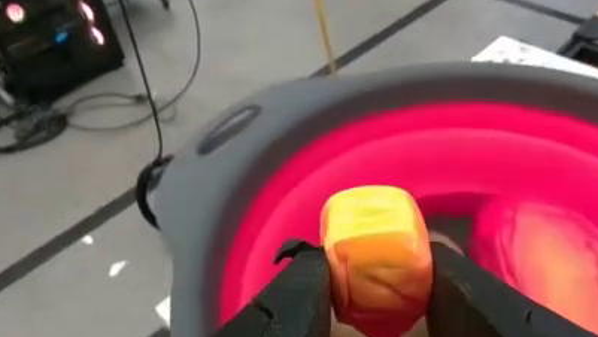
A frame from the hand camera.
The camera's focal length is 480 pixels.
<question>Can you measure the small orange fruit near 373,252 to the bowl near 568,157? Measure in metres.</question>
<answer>0.15 m.</answer>
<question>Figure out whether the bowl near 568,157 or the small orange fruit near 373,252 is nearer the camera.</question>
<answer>The small orange fruit.</answer>
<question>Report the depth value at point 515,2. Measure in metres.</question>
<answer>2.46 m.</answer>
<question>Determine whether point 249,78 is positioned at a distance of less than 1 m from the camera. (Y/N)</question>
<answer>N.</answer>
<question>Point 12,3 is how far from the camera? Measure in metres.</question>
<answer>1.99 m.</answer>
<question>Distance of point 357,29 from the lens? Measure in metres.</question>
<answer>2.42 m.</answer>
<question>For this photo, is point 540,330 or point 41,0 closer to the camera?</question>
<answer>Point 540,330.</answer>
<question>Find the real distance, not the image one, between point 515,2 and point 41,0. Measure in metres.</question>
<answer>2.23 m.</answer>
